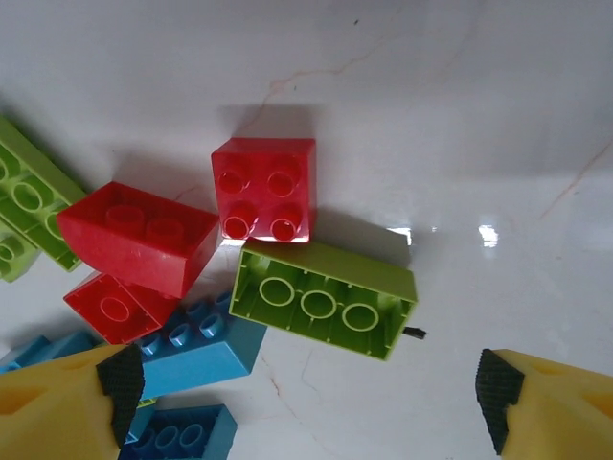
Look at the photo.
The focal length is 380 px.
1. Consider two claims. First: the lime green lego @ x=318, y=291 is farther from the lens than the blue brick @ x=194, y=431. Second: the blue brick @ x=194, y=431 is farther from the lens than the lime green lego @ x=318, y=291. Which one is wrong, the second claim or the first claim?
the first claim
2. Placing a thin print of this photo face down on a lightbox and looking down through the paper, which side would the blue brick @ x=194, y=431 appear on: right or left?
right
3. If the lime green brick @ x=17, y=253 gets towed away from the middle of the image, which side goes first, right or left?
left
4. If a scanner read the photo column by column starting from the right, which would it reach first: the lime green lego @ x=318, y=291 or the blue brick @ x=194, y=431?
the lime green lego
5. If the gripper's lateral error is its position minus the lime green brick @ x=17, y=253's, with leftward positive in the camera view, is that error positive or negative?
negative
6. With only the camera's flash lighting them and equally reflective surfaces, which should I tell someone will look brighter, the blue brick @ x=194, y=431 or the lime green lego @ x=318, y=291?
the lime green lego
